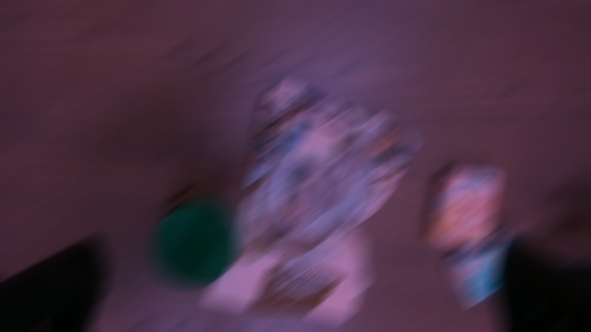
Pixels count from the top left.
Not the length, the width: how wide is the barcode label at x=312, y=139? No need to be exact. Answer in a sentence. I'd estimate 5 cm.
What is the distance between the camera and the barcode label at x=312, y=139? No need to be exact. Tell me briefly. Somewhere near 34 cm.
